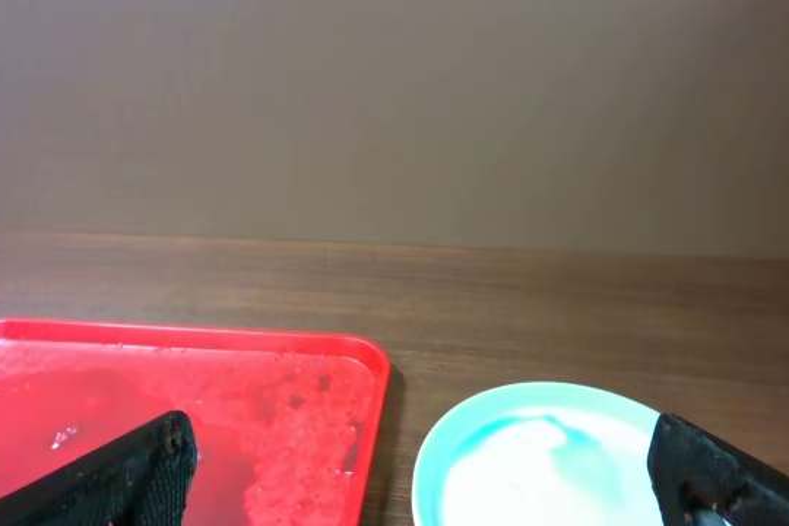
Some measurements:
quick check: the cyan plate at pixel (x=532, y=459) left or right of the tool tip
Reply in plain English. To reach the cyan plate at pixel (x=532, y=459), the hand has to go right.
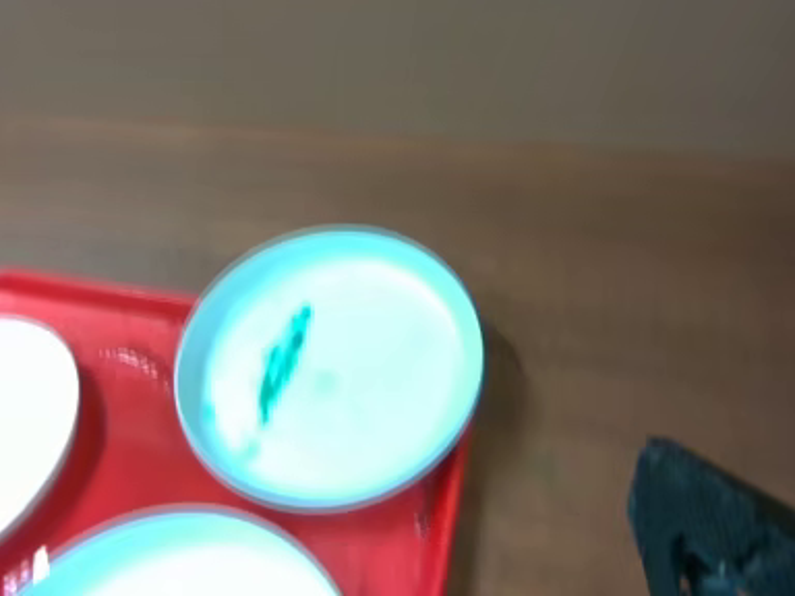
quick check: the red tray at pixel (x=381, y=545) left or right of the tool tip
Reply in plain English. To reach the red tray at pixel (x=381, y=545), the hand has to go right.
